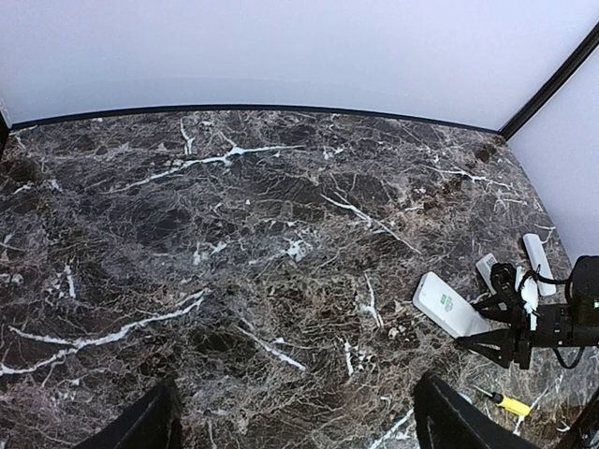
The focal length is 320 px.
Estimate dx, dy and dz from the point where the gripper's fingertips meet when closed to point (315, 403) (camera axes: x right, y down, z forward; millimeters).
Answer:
(23, 134, 211)

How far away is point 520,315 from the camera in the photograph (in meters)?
0.319

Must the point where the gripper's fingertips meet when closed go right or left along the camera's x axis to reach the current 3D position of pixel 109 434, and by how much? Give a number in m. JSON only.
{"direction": "left", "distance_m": 0.046}

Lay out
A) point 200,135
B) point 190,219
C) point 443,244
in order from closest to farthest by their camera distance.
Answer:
1. point 190,219
2. point 200,135
3. point 443,244

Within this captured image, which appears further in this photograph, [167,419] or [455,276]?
[455,276]

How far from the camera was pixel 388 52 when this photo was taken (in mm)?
479

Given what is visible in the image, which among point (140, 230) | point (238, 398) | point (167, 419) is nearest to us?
point (167, 419)

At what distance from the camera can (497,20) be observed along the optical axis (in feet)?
1.415

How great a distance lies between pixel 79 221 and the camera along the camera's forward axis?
1.053 feet

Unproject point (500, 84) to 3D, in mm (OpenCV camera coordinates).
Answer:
(497, -336, 603)

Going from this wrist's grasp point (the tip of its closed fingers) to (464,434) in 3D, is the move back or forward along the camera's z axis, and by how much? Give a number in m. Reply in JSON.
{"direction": "back", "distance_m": 0.034}

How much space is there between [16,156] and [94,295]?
0.248m

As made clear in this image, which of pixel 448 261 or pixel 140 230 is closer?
pixel 140 230

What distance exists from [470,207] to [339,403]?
0.425 meters

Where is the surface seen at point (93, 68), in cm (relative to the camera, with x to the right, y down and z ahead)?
(-27.9, -22.1, 35.5)

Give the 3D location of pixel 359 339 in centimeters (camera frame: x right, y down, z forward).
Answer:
(8.0, 13.2, 35.4)

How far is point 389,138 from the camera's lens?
55.1cm

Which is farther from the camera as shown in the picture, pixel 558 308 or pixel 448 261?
pixel 448 261

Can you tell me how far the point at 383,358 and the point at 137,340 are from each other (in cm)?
27.5

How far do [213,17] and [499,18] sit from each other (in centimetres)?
51.3

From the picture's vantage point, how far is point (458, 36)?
0.464m

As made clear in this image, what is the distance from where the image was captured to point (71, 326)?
26.7 cm

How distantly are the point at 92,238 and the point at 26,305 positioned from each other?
0.111m

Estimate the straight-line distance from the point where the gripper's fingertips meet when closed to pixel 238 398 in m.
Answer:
0.234

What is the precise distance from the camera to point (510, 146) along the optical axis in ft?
2.610

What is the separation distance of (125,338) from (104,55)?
0.363m

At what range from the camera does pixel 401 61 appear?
0.501 m
